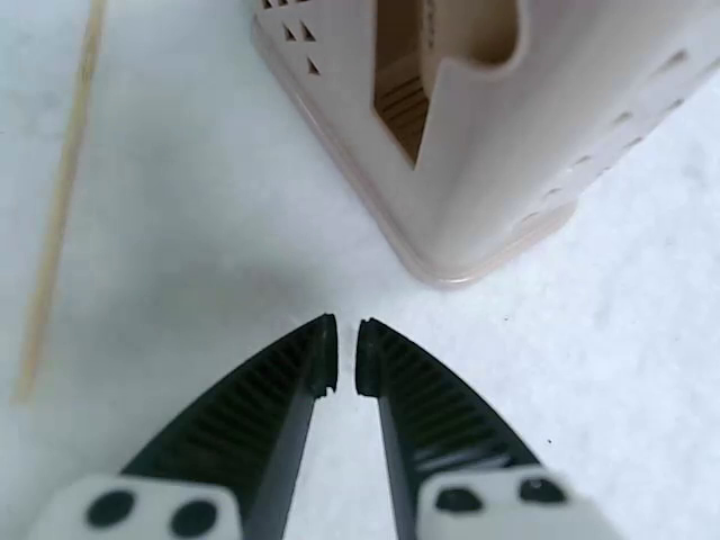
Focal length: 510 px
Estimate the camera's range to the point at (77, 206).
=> ~0.18 metres
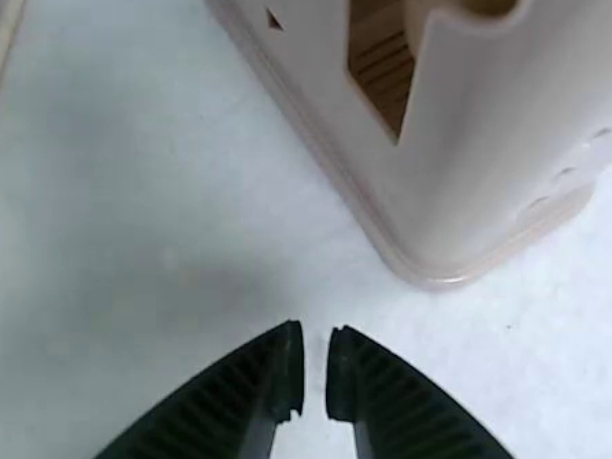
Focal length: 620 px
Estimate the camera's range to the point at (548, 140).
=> ~0.09 metres
